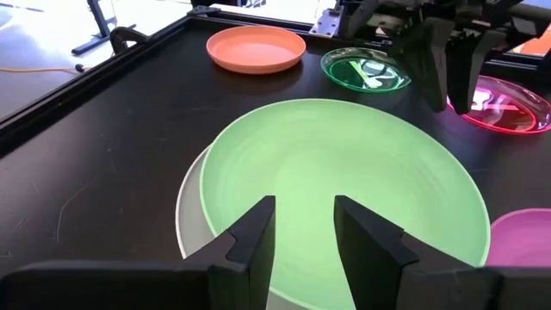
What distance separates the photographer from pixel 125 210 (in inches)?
10.84

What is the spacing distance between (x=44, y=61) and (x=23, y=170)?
2766 millimetres

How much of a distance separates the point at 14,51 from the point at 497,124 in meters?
3.460

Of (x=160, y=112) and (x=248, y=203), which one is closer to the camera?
(x=248, y=203)

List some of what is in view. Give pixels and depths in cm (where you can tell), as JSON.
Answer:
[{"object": "large green plate", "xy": [345, 172]}, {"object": "white plate", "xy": [190, 214], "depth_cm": 25.9}]

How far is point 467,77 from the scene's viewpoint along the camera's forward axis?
0.882ft

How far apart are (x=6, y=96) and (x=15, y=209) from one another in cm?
243.6

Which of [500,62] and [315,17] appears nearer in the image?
[500,62]

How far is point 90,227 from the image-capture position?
0.853 ft

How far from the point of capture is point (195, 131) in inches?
14.42

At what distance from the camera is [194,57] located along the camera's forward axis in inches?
20.45

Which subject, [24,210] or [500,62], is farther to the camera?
[500,62]

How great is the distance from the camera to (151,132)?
1.188 ft

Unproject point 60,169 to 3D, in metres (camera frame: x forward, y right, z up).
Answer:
(0.311, -0.245, -0.013)

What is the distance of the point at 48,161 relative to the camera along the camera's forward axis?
1.049ft

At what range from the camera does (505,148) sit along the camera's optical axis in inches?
14.22

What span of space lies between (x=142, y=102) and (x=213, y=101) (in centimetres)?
10.4

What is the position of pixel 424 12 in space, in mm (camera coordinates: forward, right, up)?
(251, 133, 132)
